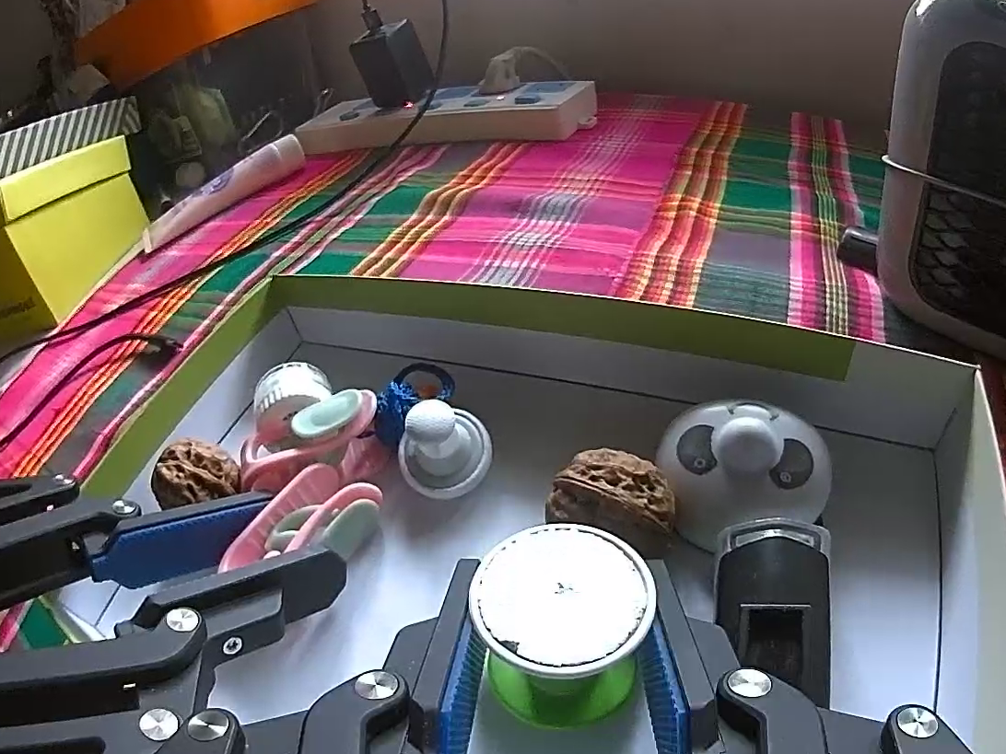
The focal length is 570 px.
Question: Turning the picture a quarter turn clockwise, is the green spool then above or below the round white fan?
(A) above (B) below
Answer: A

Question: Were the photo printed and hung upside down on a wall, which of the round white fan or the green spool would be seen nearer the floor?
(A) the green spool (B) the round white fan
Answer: B

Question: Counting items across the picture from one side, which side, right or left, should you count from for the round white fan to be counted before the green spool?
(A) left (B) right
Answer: B

